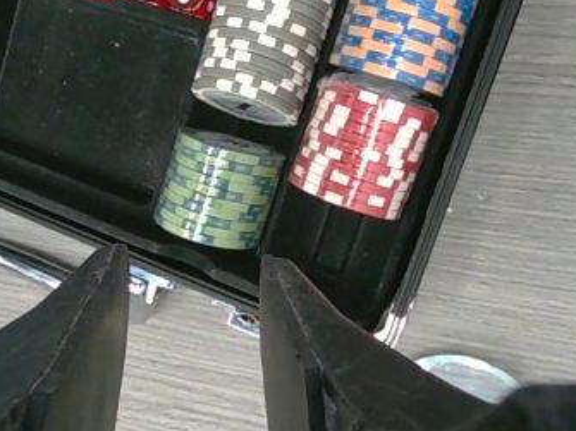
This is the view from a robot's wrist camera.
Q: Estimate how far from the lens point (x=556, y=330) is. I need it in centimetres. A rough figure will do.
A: 28cm.
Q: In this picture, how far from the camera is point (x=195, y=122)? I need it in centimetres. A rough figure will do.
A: 28cm.
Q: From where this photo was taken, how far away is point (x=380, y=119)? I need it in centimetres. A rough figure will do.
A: 24cm.
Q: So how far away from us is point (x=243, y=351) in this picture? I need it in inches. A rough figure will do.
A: 12in.
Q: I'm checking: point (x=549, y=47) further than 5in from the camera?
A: Yes.
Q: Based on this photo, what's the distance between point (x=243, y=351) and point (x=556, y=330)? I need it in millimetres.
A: 118mm.
